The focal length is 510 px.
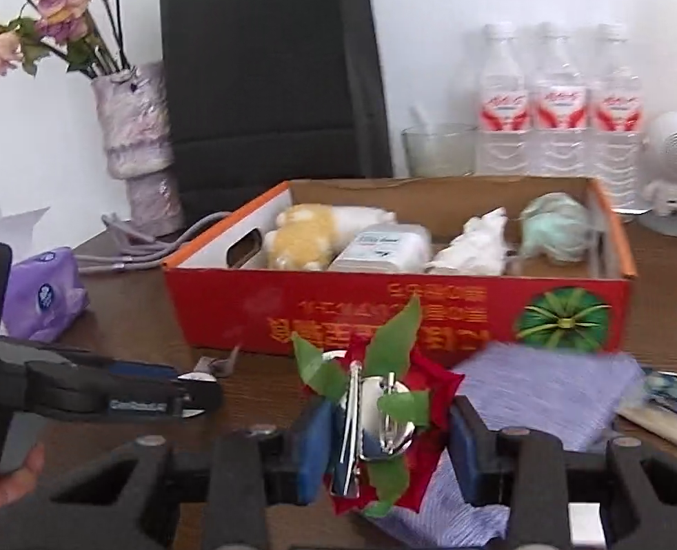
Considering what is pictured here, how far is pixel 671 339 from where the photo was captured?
30.9 cm

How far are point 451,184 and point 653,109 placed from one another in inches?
10.41

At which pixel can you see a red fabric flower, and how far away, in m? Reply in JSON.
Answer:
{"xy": [408, 411], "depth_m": 0.128}

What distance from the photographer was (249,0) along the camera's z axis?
1.657 feet

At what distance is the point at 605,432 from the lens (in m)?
0.217

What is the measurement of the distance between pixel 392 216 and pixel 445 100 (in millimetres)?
199

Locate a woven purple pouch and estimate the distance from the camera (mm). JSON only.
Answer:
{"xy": [553, 390], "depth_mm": 222}

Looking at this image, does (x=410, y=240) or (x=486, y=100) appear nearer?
(x=410, y=240)

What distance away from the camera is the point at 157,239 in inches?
24.63

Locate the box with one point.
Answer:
[387,307]

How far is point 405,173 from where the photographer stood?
0.630 meters

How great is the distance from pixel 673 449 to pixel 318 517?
19.1 centimetres

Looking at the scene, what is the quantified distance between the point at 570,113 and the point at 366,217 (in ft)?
0.799

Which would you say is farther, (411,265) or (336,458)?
(411,265)

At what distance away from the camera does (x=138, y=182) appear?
0.664 metres

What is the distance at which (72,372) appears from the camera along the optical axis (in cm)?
21.3

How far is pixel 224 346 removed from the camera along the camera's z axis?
1.258ft

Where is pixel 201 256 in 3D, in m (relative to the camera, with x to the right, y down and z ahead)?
(-0.114, -0.015, 0.417)

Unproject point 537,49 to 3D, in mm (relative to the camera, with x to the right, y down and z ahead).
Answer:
(210, -247, 489)
